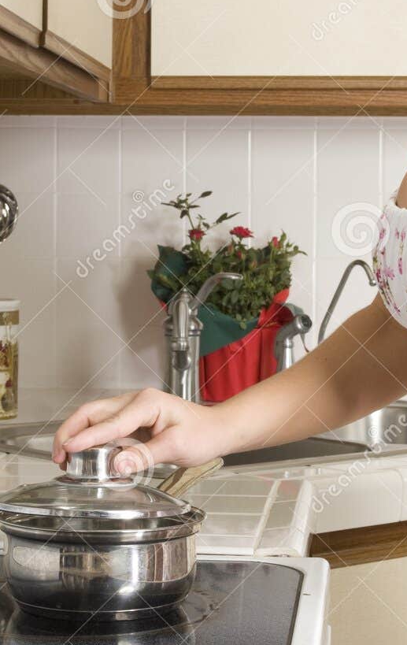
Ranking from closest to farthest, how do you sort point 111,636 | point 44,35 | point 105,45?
point 111,636, point 44,35, point 105,45

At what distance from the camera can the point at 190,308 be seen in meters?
2.05

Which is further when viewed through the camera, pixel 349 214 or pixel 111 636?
pixel 349 214

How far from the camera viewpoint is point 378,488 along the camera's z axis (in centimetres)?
150

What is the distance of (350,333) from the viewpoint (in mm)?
1123

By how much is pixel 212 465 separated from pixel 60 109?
1.19 meters

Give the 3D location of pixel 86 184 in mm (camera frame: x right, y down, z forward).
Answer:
(-209, -248, 2210)

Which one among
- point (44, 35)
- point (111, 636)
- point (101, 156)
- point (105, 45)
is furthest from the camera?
point (101, 156)

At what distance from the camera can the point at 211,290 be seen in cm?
207

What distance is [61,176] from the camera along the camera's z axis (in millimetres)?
2214

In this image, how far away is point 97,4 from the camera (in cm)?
182

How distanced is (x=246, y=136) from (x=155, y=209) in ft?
0.68

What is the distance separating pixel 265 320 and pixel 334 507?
25.9 inches

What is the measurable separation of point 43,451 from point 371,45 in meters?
0.81

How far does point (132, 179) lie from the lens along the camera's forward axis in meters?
2.21

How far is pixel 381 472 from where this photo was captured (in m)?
1.52

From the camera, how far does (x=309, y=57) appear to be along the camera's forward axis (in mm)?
1901

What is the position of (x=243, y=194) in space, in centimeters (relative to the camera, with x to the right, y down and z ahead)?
(7, -23, 220)

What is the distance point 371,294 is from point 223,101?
479 mm

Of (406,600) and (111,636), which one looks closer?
(111,636)

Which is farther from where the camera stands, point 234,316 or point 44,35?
point 234,316

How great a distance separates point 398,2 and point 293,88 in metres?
0.21

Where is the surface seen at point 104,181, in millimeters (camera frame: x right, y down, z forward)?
(-178, -253, 2211)
